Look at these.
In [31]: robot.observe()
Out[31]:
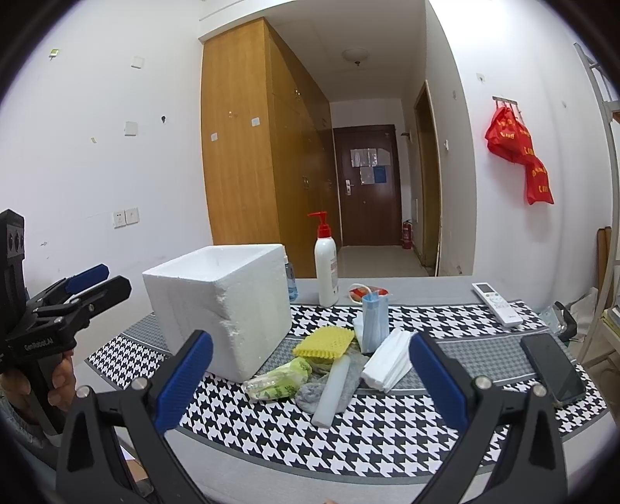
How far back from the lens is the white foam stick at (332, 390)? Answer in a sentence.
The white foam stick at (332, 390) appears at a camera distance of 25.9 centimeters.
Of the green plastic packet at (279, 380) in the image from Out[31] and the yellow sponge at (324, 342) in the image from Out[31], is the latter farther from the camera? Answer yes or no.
yes
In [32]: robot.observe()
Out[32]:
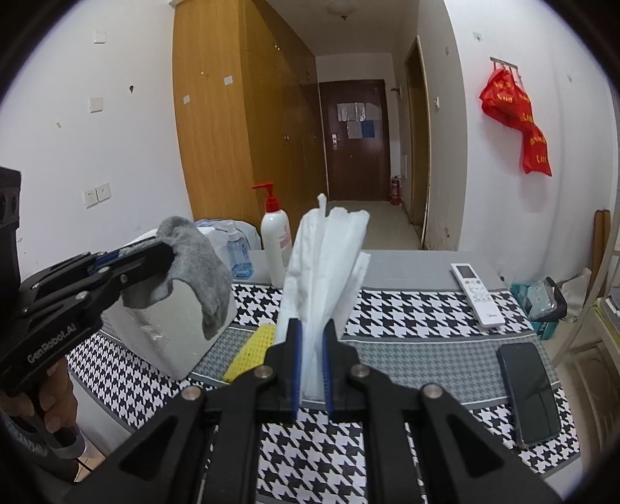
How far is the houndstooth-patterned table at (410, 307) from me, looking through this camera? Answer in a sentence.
In camera coordinates, the houndstooth-patterned table at (410, 307) has a depth of 37.1 centimeters.
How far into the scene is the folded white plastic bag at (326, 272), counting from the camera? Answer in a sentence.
The camera depth at the folded white plastic bag at (326, 272) is 12.5 centimeters.
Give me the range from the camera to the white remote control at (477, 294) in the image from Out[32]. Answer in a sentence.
The white remote control at (477, 294) in the image from Out[32] has a depth from the camera of 33.9 centimeters.
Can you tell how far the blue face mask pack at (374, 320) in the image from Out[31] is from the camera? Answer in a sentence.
The distance from the camera to the blue face mask pack at (374, 320) in the image from Out[31] is 32.1 centimeters.
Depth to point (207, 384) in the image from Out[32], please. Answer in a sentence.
Point (207, 384) in the image from Out[32] has a depth from the camera of 26.9 centimeters.
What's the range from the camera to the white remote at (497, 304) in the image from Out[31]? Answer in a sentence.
The white remote at (497, 304) in the image from Out[31] sits 36.6 centimeters from the camera.
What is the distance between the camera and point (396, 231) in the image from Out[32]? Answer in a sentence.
From the lens, point (396, 231) in the image from Out[32] is about 252.4 centimeters away.
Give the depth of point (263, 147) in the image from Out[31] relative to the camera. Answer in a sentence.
From the lens, point (263, 147) in the image from Out[31] is about 143.8 centimeters away.
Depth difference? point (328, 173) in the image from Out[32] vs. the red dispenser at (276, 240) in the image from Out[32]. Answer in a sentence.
The depth gap between the red dispenser at (276, 240) in the image from Out[32] and the farther point (328, 173) in the image from Out[32] is 328.1 centimeters.
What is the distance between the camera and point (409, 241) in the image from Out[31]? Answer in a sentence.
In camera coordinates, point (409, 241) in the image from Out[31] has a depth of 354.6 centimeters.
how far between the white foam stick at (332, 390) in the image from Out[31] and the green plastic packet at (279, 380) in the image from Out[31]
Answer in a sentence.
The vector from the white foam stick at (332, 390) in the image from Out[31] to the green plastic packet at (279, 380) in the image from Out[31] has a length of 6.7 centimeters.
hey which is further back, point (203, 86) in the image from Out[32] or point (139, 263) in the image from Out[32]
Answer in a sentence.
Looking at point (203, 86) in the image from Out[32] and point (139, 263) in the image from Out[32], the one further back is point (203, 86) in the image from Out[32].
